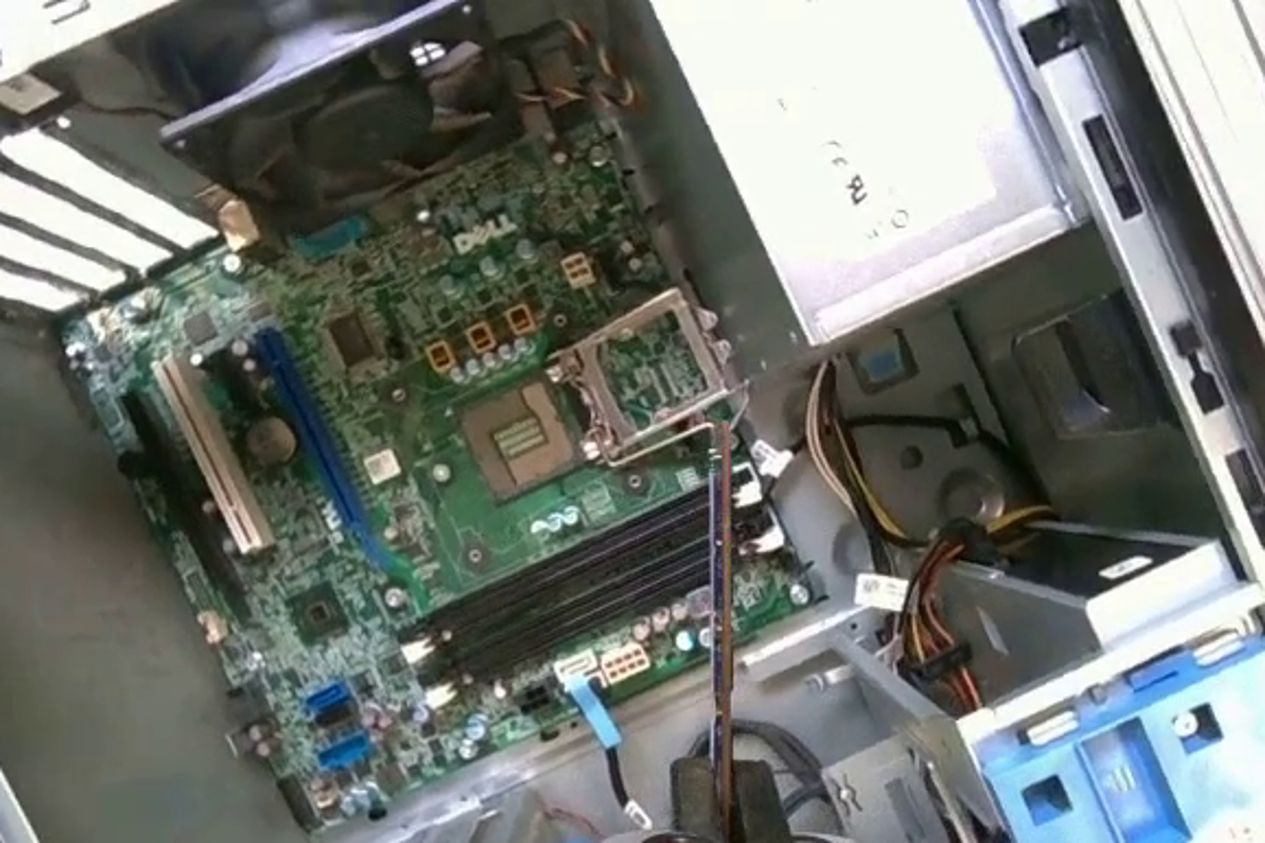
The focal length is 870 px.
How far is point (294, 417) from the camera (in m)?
0.36
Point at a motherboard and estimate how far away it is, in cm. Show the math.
Position in the image: (410, 439)
Opposite edges: (182, 583), (722, 349)
Apparent size = sqrt((722 - 182)^2 + (583 - 349)^2) = 589 px
Physical size ≈ 24.9 cm
Depth = focal length * physical size / apparent size = 870 * 24.9 / 589 = 36.8 cm
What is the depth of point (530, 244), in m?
0.35
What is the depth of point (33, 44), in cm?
20.3
